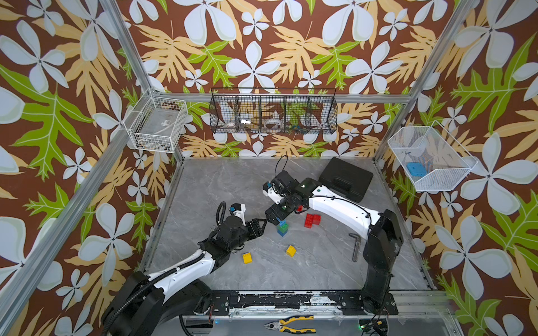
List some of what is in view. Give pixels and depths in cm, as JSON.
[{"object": "yellow square brick", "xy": [291, 251], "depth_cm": 86.6}, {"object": "yellow square brick", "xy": [247, 257], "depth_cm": 84.7}, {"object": "yellow handled pliers", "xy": [279, 326], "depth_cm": 70.4}, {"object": "blue object in basket", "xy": [416, 169], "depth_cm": 82.3}, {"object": "grey metal file tool", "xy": [357, 242], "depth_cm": 90.1}, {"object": "black wire basket", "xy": [248, 111], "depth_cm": 101.0}]
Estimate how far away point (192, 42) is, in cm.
78.6
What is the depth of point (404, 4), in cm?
70.5
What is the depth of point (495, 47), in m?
0.618
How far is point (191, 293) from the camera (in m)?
0.616
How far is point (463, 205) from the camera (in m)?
0.703
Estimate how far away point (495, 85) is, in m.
0.604
